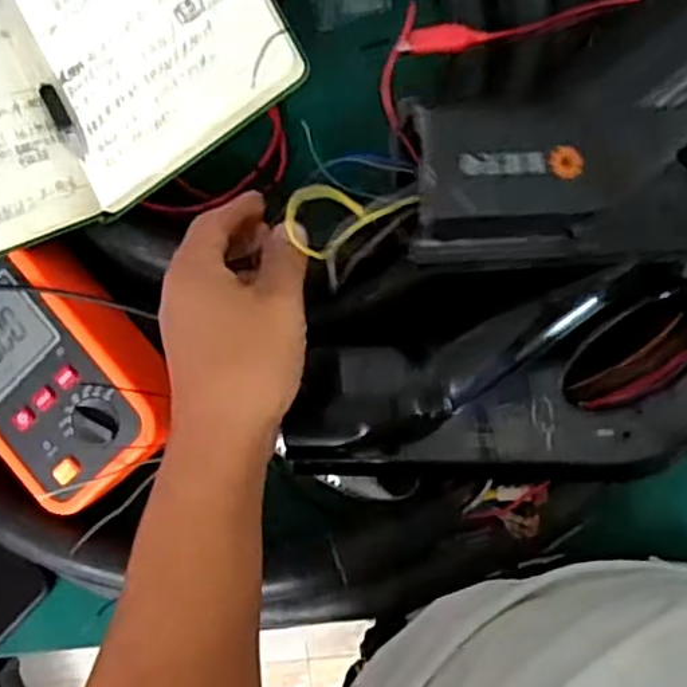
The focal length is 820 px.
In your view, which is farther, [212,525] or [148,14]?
[148,14]

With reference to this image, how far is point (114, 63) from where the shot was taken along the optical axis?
1.548 ft

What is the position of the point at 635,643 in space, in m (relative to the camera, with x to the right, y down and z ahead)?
(0.114, 0.119, 0.327)

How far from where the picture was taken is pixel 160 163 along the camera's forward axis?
0.463m

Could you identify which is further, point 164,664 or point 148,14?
point 148,14

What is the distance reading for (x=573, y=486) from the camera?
18.92 inches

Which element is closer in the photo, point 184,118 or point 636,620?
point 636,620

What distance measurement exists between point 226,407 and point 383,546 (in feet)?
0.595

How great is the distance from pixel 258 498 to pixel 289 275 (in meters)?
0.104

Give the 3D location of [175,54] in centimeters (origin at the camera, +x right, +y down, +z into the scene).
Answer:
(-9.4, -15.9, 45.7)

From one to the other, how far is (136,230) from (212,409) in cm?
18.8

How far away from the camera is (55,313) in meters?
0.462

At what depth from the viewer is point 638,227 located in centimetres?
42.6

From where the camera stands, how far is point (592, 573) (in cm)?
40.9

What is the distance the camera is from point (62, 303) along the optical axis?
46.3 centimetres

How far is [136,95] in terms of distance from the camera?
0.467 metres

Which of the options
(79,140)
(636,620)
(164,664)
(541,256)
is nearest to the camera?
(164,664)

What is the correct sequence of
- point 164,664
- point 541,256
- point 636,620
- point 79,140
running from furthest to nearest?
point 79,140, point 541,256, point 636,620, point 164,664

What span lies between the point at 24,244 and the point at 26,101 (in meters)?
0.086

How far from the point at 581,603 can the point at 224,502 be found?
17.0 centimetres

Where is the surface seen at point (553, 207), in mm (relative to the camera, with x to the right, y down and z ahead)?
(102, -66, 412)

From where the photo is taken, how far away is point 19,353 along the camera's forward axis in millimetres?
479

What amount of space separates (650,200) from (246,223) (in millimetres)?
207
